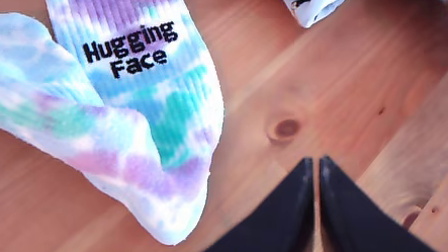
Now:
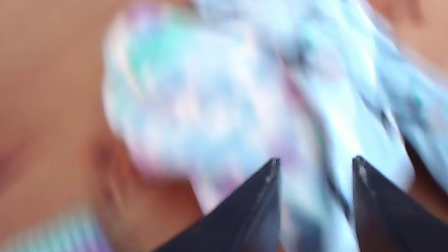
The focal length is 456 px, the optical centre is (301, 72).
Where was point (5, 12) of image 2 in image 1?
out of view
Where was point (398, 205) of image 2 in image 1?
on the gripper
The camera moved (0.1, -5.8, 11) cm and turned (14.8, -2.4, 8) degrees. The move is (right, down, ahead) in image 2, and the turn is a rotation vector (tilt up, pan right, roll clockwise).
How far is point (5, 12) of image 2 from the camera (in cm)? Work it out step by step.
Match in image 1: out of view, so can't triangulate
Depth by eye ≈ 26.4 cm
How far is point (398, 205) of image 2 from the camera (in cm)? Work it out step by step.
Match in image 1: it moves with the camera, so can't triangulate
Depth by eye ≈ 9.9 cm
